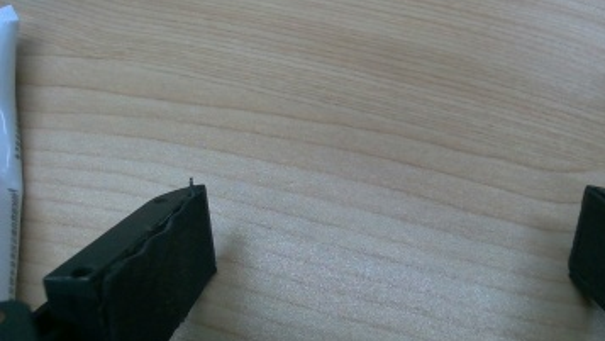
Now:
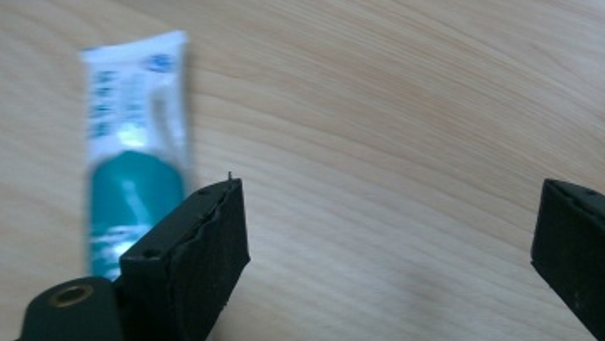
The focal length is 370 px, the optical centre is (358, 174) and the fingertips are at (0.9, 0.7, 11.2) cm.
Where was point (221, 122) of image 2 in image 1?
[71, 120]
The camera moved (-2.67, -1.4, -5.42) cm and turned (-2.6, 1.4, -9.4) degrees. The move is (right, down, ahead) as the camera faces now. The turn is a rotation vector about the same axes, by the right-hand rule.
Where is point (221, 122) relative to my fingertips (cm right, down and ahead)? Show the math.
Match in image 1: (71, 120)
Lens distortion: small
With the camera's turn undone = (71, 120) rotated by (2.6, -1.4, 9.4) degrees = (68, 53)
Shift in x = 68 - 221 = -153 px
Pixels from centre = 68 - 358 = -290 px
Depth = (focal length * move right - pixels from centre * move ahead) / shift = (370 * (-2.67) - (-290) * (-5.42)) / (-153) = (-987.9 - 1571.8) / (-153) = -2559.7 / (-153) = 16.7 cm
Right of the camera = (x - centre x) * depth / focal length = (221 - 358) * 16.7 / 370 = -6.2 cm
Down from the camera = (y - centre y) * depth / focal length = (122 - 174) * 16.7 / 370 = -2.3 cm
Offset = (right, down, depth) - fingertips = (-6.2, -2.3, 16.7) - (0.9, 0.7, 11.2) = (-7.1, -3.0, 5.5) cm
Between the fingers? no
